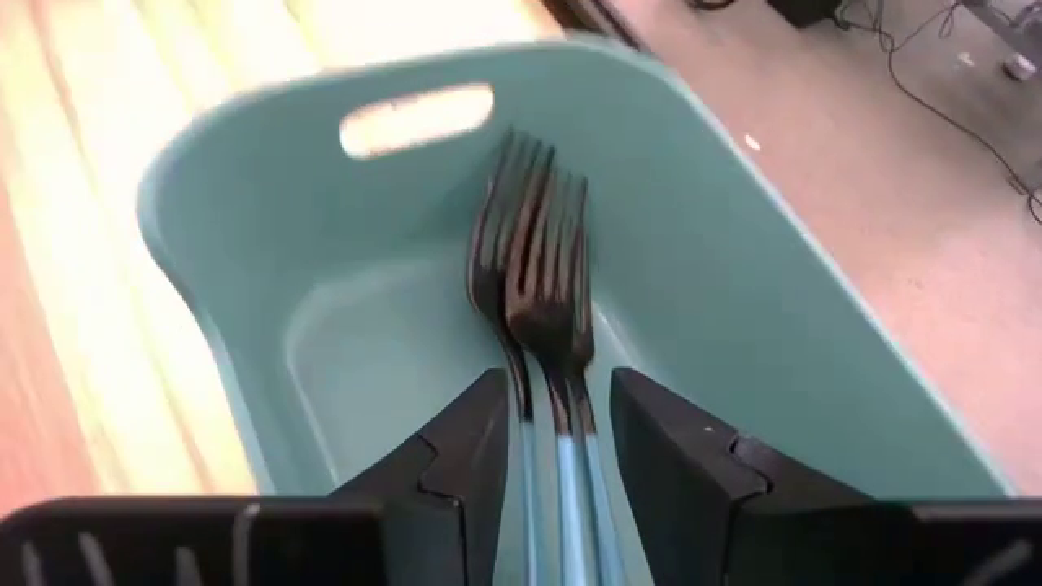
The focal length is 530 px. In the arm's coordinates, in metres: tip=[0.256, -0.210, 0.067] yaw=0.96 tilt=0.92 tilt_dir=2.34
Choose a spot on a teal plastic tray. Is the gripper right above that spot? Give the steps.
Teal plastic tray: pixel (305, 238)
Going straight down, the gripper lands at: (496, 463)
Offset right in the picture: about -0.067 m
Offset up in the picture: about 0.059 m
Picture right, in the arm's axes = (cos(yaw), sin(yaw)) = (cos(0.96), sin(0.96)) = (0.574, 0.819)
Picture up, in the arm's axes = (-sin(yaw), cos(yaw)) = (-0.819, 0.574)
Move = offset right * picture right + offset up * picture up = -0.067 * (0.574, 0.819) + 0.059 * (-0.819, 0.574) = (-0.087, -0.021) m
Target = tip + move = (0.256, -0.210) + (-0.087, -0.021) = (0.169, -0.231) m
Distance to move = sqrt((-0.087)^2 + (-0.021)^2) = 0.089 m
Lined up (within 0.02 m)? 0.089 >= 0.02, so no
